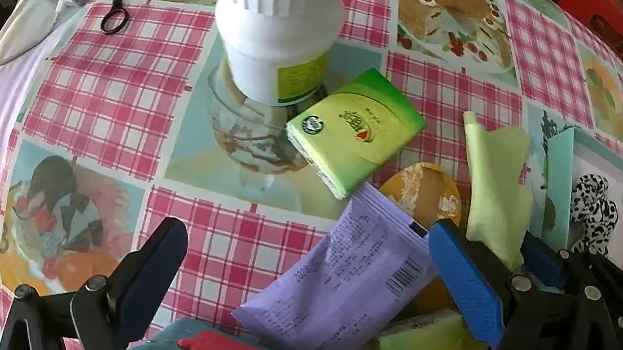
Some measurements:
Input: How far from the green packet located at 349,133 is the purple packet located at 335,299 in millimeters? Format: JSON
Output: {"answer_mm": 83}
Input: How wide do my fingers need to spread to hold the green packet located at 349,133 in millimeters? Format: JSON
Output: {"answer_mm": 46}
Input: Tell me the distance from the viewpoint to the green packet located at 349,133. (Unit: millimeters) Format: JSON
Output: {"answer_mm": 149}
